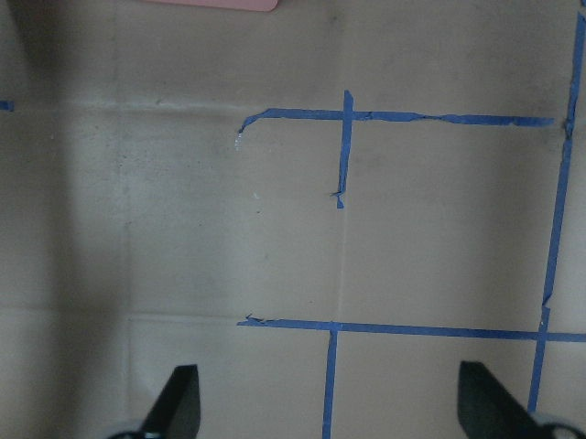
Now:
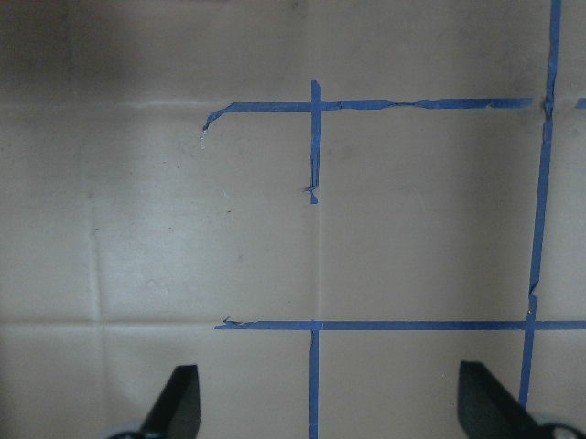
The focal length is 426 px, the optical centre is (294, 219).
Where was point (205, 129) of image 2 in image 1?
[240, 132]
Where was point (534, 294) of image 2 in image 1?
[547, 305]
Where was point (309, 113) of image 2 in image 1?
[341, 122]
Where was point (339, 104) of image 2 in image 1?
[369, 115]
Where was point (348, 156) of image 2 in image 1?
[375, 165]
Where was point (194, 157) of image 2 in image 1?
[228, 158]
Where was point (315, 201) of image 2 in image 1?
[341, 206]
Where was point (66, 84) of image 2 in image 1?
[110, 83]
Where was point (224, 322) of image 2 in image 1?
[247, 318]
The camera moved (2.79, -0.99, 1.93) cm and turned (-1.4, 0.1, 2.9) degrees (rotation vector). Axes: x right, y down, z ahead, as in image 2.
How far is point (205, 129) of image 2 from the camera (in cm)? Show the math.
In image 1: (240, 132)
Lens distortion: small
With the camera's turn undone = (240, 132) rotated by (1.4, -0.1, -2.9) degrees = (234, 124)
Disparity in x = 234 − 205 = 29 px
Pixels from centre = 234 − 294 = -60 px
Depth = (focal length × move right − pixels from centre × move ahead) ÷ disparity = (426 × 2.79 − (-60) × 1.93) ÷ 29 = (1188.54 − (-115.8)) ÷ 29 = 1304.34 ÷ 29 = 45.0 cm
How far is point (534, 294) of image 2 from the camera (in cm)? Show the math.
In image 1: (547, 305)
Lens distortion: small
With the camera's turn undone = (547, 305) rotated by (1.4, -0.1, -2.9) degrees = (549, 281)
Disparity in x = 549 − 534 = 15 px
Pixels from centre = 549 − 294 = 255 px
Depth = (focal length × move right − pixels from centre × move ahead) ÷ disparity = (426 × 2.79 − 255 × 1.93) ÷ 15 = (1188.54 − 492.15) ÷ 15 = 696.39 ÷ 15 = 46.4 cm
